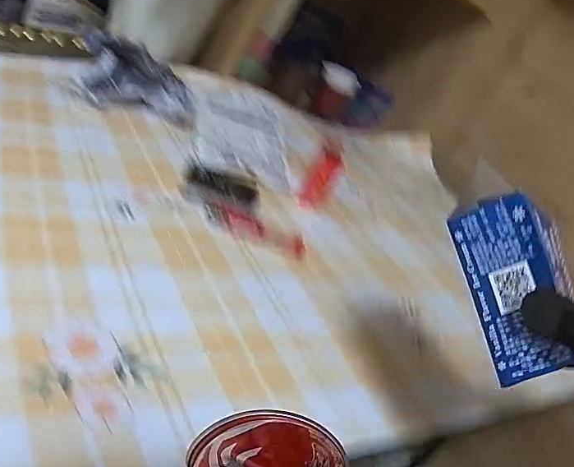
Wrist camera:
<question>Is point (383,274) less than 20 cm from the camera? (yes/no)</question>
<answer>no</answer>
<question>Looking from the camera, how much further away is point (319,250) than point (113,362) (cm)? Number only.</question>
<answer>21.2</answer>
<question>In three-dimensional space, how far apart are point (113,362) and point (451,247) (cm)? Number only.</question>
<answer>52.6</answer>
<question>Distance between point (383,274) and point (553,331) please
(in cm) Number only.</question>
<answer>28.6</answer>
